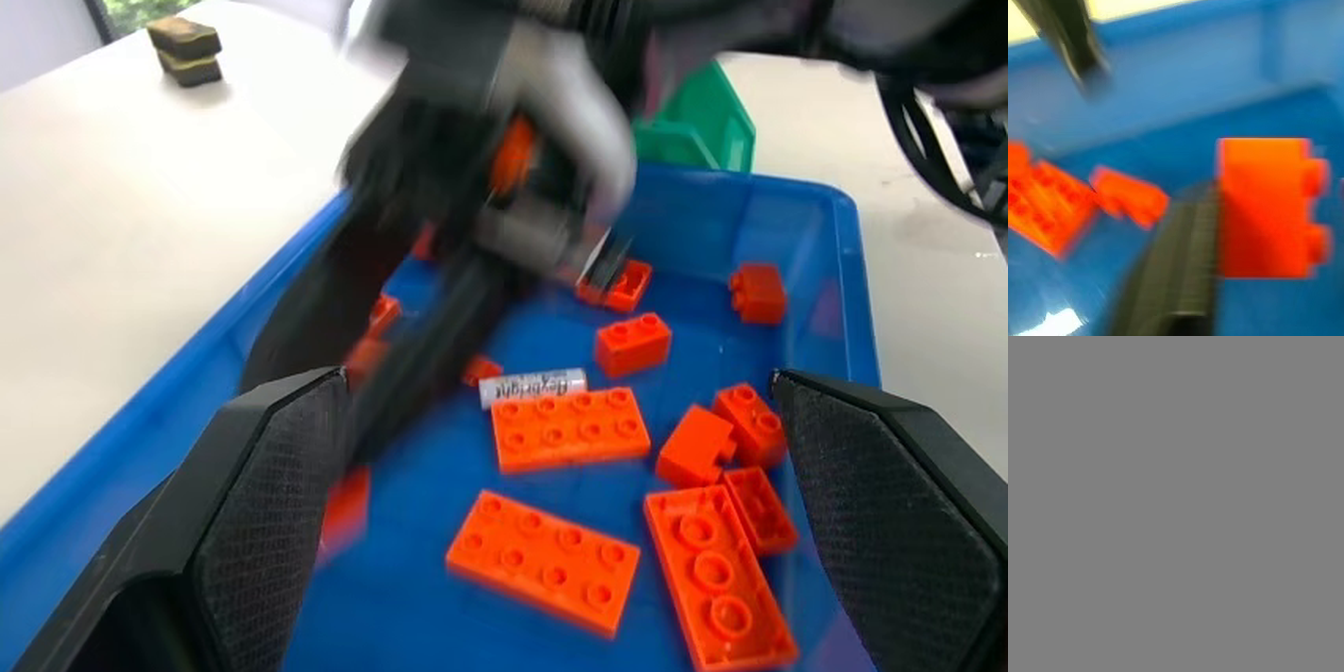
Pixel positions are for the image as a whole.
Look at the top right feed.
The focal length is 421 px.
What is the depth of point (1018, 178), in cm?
19.1
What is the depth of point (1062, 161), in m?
0.201
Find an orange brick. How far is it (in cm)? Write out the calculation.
Pixel: (1268, 209)
Endpoints: (1275, 137), (1275, 278)
Size in the image = 278 - 137 = 141 px
Actual size ≈ 3.2 cm
Distance = focal length · actual size / size in the image = 421 · 3.2 / 141 = 9.6 cm
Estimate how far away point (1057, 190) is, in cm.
18.9
